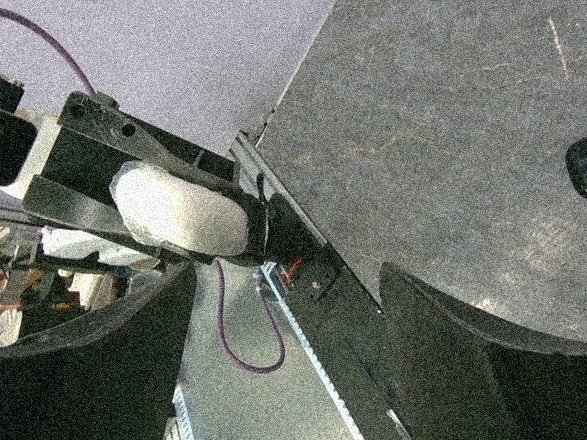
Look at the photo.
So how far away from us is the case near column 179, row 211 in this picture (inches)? 5.2in
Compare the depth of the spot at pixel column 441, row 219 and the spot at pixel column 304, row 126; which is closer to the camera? the spot at pixel column 441, row 219
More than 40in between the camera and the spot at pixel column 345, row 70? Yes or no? no
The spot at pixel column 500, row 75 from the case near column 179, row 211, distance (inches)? 14.8in
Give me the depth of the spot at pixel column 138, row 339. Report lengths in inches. 3.6in
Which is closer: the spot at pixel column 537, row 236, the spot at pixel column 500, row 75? the spot at pixel column 537, row 236
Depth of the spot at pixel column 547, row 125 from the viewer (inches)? 12.8in
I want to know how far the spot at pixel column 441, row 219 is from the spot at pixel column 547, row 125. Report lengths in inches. 5.0in
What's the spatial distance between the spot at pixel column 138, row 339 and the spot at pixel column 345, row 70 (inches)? 21.0in
